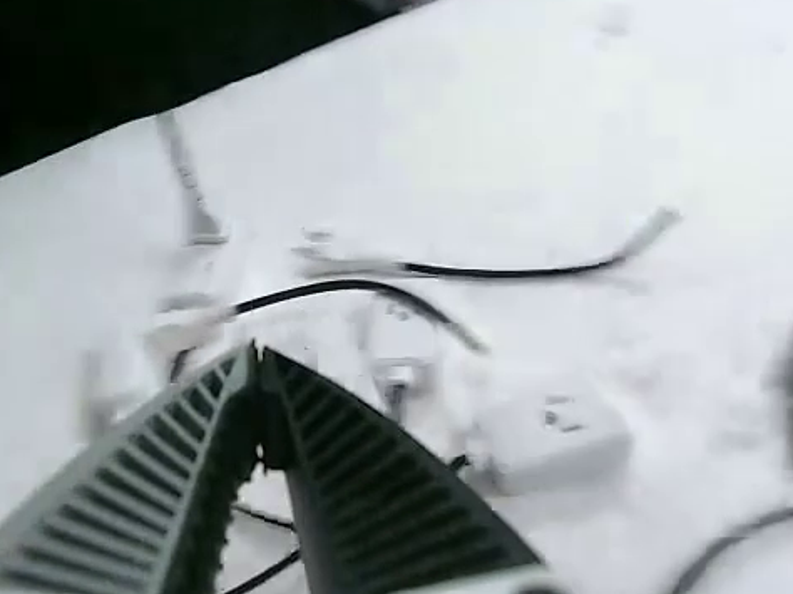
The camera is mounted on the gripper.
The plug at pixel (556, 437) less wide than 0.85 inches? No.
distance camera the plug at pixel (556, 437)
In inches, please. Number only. 10.3
